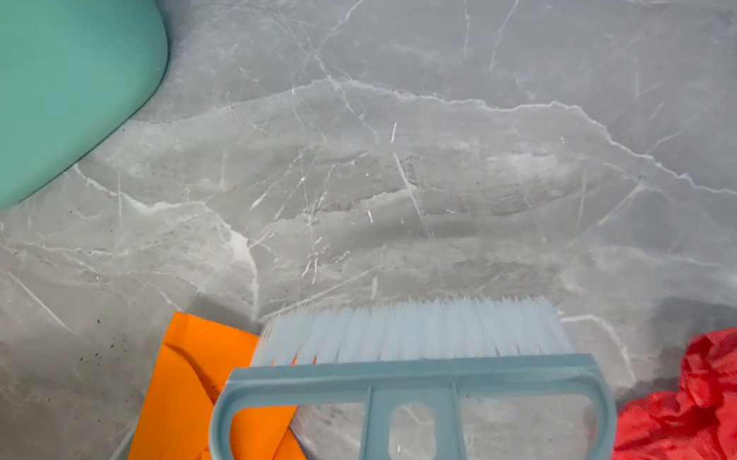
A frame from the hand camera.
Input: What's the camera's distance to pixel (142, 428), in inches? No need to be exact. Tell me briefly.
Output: The z-distance from the camera to pixel (142, 428) is 9 inches.
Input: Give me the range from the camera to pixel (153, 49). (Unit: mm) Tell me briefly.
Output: Pixel (153, 49) sits 312 millimeters from the camera.
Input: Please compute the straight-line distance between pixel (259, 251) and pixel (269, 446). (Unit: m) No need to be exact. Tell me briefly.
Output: A string stretched from pixel (259, 251) to pixel (269, 446) would measure 0.10 meters.
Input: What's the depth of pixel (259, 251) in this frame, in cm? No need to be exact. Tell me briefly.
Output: The distance from the camera to pixel (259, 251) is 27 centimeters.
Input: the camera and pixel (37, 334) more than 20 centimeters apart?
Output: yes
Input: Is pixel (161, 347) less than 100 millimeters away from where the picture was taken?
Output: no
